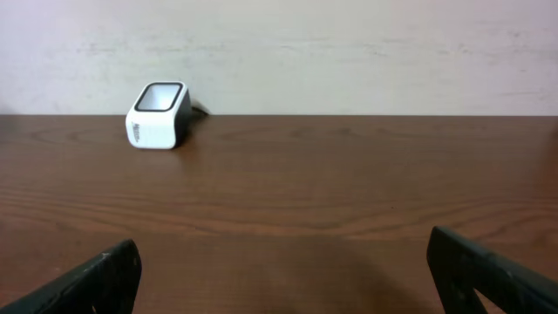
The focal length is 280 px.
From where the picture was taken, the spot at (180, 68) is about 57.6 cm away.
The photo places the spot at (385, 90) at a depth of 57.5 cm.
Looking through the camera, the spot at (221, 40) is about 54.4 cm away.
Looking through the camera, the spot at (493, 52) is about 52.9 cm away.
